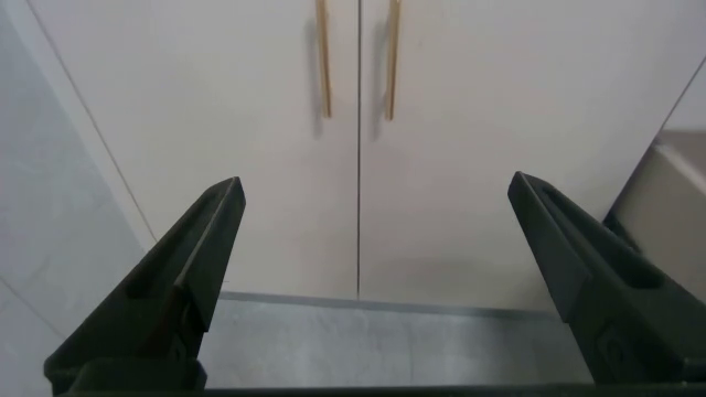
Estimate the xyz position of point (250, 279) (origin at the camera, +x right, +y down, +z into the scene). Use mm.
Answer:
(-209, 154, 744)

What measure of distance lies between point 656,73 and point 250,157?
0.538 meters

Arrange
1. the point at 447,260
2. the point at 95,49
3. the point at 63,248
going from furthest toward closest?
the point at 447,260 > the point at 63,248 > the point at 95,49

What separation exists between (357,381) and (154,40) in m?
0.696

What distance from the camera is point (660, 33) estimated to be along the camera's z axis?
38.9 cm

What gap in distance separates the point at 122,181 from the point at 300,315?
0.476 m

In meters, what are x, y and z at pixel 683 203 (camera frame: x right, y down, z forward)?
(0.418, -0.003, 0.441)

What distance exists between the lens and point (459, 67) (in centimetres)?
43.2

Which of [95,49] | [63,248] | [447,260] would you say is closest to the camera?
[95,49]

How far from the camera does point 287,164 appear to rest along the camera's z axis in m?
0.549

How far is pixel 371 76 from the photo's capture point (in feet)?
1.469

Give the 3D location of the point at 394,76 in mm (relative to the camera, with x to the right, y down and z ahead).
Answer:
(50, -150, 415)

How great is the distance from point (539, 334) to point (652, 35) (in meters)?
0.648

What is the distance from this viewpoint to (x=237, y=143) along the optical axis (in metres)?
0.531

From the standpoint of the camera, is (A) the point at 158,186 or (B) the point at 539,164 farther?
(A) the point at 158,186

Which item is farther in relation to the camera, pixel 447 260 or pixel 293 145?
pixel 447 260

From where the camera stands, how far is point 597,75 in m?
0.424

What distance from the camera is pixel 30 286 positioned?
0.486m

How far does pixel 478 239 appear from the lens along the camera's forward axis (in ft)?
2.041

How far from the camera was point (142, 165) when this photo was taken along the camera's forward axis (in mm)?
573

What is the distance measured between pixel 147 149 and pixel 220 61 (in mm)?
205

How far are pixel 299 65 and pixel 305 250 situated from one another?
347mm

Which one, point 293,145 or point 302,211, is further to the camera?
point 302,211
